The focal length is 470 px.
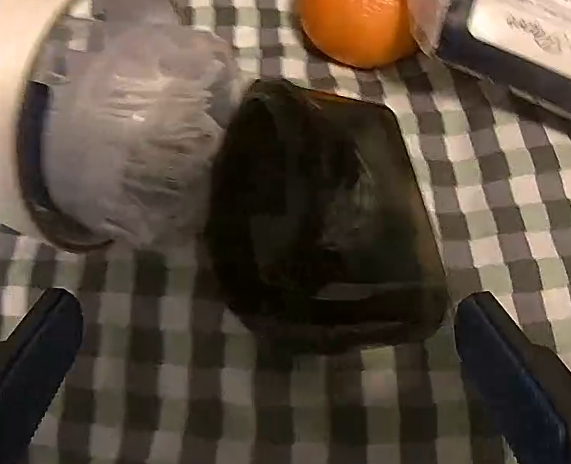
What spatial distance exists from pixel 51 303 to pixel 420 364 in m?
0.095

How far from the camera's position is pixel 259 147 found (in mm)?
105

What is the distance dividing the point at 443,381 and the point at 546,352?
4.4 centimetres

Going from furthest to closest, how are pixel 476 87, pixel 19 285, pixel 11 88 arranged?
pixel 476 87
pixel 19 285
pixel 11 88

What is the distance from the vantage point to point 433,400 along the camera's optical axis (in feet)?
0.390

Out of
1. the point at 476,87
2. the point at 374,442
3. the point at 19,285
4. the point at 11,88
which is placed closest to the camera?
the point at 11,88

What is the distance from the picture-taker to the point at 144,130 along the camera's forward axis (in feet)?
0.359

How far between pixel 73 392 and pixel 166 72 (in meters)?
0.095

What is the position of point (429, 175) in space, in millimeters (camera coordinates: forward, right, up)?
(152, 48, 18)

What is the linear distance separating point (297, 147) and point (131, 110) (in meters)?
0.041

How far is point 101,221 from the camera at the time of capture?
0.117 metres

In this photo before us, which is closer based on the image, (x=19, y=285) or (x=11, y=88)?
(x=11, y=88)

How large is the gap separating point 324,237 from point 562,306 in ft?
0.269

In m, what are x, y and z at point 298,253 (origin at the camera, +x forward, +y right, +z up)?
(0.101, 0.003, -0.005)

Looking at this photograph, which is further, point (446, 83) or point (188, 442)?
point (446, 83)

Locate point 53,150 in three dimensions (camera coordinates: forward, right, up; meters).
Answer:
(0.100, -0.054, 0.018)

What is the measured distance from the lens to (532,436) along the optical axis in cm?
7.2

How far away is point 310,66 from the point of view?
17.8 cm

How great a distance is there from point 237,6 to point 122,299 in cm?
13.3

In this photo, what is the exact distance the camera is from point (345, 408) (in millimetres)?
119

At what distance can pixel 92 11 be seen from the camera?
0.098m

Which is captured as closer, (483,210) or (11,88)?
(11,88)

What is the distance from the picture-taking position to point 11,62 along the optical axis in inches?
3.36
